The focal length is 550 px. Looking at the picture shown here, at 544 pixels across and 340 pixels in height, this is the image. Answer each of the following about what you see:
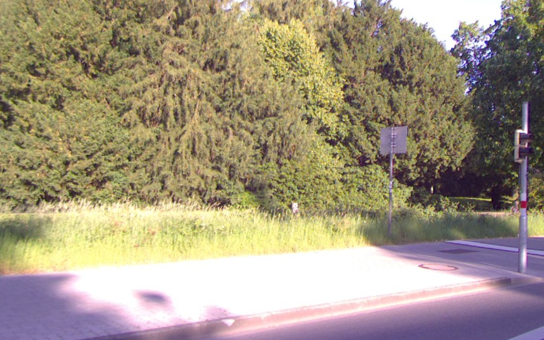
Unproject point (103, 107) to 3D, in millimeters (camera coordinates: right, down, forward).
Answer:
(-9261, -3293, 30566)

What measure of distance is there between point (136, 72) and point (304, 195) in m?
11.6

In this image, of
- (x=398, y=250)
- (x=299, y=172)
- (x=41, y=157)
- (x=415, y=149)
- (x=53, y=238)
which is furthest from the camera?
(x=415, y=149)

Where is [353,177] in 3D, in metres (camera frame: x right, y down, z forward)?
(5.18, 0.47, 34.73)

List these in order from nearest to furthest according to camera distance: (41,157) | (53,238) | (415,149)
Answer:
1. (53,238)
2. (41,157)
3. (415,149)

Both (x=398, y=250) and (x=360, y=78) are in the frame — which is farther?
(x=360, y=78)

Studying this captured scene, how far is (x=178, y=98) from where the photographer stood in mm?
32029

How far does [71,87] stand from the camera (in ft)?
98.7

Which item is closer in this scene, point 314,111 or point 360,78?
point 314,111

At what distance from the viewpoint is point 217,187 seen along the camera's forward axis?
109 feet

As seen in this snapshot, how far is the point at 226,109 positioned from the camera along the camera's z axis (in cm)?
3214

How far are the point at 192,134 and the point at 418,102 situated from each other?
16.0 m

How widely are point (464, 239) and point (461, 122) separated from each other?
22401 millimetres

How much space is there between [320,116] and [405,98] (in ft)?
18.2

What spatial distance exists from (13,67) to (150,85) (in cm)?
761

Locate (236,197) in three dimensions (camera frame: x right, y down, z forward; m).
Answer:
(-1.96, 1.46, 30.09)

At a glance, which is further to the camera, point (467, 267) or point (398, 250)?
point (398, 250)

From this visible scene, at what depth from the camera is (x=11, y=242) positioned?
1003 cm

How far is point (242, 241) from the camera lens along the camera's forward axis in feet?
42.1

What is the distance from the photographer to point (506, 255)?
13.7m

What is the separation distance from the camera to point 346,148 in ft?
120

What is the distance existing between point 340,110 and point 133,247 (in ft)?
94.4

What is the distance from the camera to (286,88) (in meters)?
32.0
